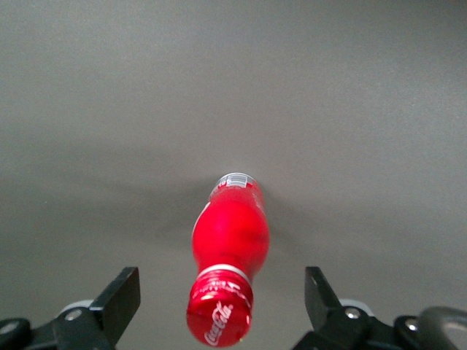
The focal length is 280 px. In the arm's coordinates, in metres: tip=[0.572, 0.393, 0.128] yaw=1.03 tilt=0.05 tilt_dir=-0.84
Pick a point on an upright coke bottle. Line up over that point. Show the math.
Upright coke bottle: at (230, 233)
Where the gripper would land: (219, 271)
Error right in the image ≈ 0.007 m
Error up in the image ≈ 0.023 m
Image right, in the arm's axes = (cos(yaw), sin(yaw)) = (cos(1.03), sin(1.03)) = (0.515, 0.857)
Image up, in the arm's axes = (-sin(yaw), cos(yaw)) = (-0.857, 0.515)
Move = error right × image right + error up × image up = 0.007 × (0.515, 0.857) + 0.023 × (-0.857, 0.515) = (-0.016, 0.018) m
New position = tip + move = (0.572, 0.393) + (-0.016, 0.018) = (0.556, 0.411) m
Distance to move = √((-0.016)² + 0.018²) = 0.024 m
Already lined up (within 0.02 m)? 0.024 ≥ 0.02, so no
